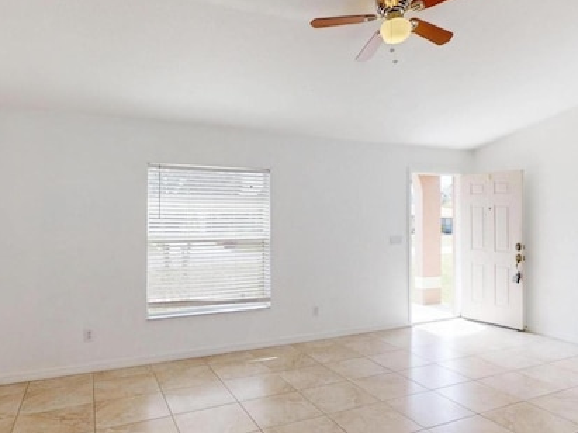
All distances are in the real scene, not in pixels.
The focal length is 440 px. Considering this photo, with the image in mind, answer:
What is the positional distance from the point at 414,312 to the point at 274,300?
2697 mm

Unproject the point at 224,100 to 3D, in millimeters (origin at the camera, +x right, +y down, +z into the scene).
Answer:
(-579, -1057, 4059)

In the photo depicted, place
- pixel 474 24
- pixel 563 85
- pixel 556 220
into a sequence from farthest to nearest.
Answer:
pixel 556 220
pixel 563 85
pixel 474 24

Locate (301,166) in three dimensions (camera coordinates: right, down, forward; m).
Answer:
(0.16, -0.58, 5.15)

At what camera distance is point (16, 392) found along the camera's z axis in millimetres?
3787

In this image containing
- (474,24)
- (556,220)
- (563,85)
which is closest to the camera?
(474,24)

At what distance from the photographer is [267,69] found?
354cm

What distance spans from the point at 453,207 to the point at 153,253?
4180 millimetres

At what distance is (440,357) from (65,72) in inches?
168

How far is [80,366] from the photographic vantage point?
4.24 metres

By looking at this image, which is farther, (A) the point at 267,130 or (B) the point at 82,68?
(A) the point at 267,130

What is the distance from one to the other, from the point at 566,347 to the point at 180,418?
13.4 feet

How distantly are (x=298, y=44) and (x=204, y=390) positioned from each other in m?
2.85

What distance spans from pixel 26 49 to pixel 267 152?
2.45 meters

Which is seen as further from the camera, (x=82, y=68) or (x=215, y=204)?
(x=215, y=204)

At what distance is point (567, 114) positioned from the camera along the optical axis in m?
4.93

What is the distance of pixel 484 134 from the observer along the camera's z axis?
559 cm

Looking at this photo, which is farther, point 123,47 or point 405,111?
point 405,111

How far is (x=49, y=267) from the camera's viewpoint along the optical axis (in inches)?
163

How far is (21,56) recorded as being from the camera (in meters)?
3.21

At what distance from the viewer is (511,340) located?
5061 millimetres

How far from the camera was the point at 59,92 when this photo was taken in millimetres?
3769

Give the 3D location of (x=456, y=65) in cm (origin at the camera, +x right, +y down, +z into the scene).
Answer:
(141, -127, 362)
